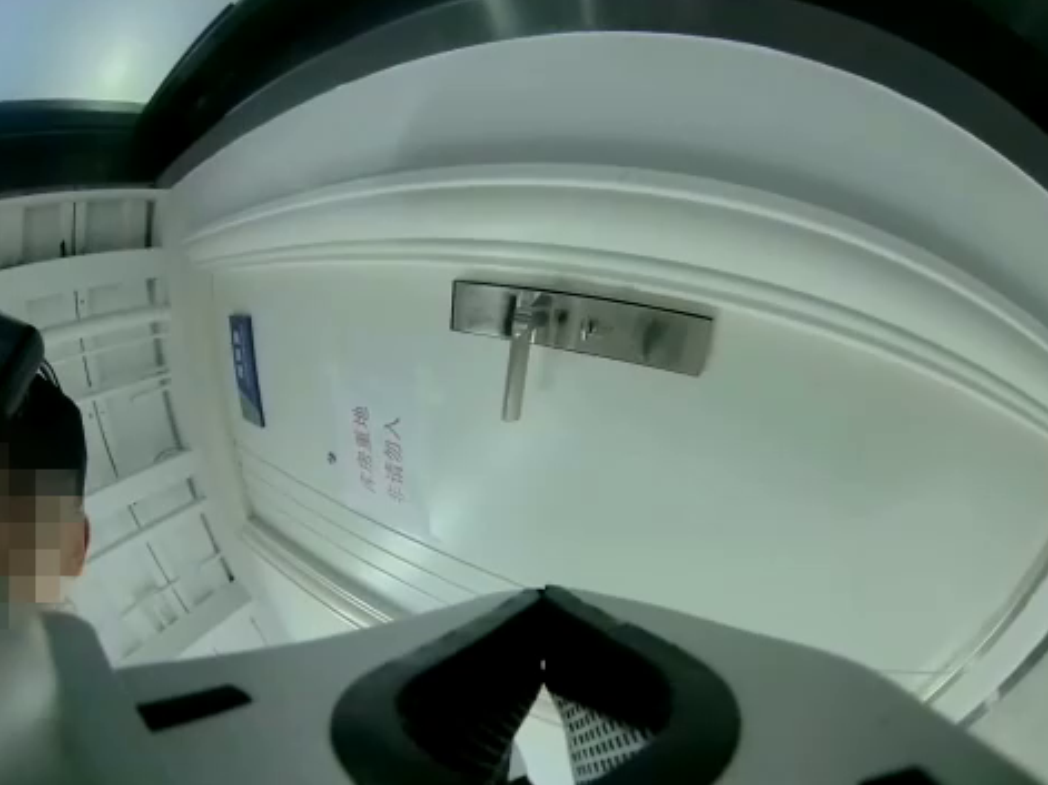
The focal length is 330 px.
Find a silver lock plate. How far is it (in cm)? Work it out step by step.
Location: (586, 325)
Endpoints: (575, 352), (585, 295)
Size in pixels = √((585 − 575)² + (352 − 295)²) = 58 px
Physical size ≈ 7.3 cm
Depth = focal length × physical size ÷ size in pixels = 330 × 7.3 ÷ 58 = 41.5 cm
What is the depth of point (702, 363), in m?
0.389
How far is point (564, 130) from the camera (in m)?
0.309
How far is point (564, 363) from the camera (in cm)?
45.2
